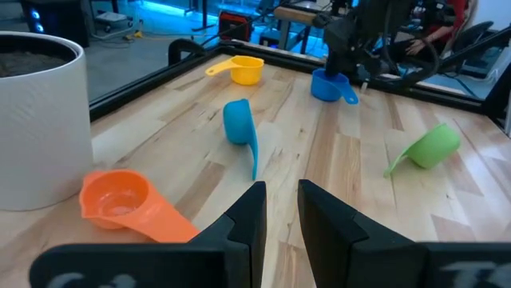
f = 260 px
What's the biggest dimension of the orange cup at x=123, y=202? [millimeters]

Approximately 96 millimeters

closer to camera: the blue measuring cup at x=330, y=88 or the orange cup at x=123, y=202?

The orange cup

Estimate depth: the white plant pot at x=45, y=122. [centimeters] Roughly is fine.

Approximately 22 centimeters

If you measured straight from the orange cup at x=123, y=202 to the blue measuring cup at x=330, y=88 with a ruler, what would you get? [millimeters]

Approximately 458 millimeters

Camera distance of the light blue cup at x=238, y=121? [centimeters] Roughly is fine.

Approximately 36 centimeters

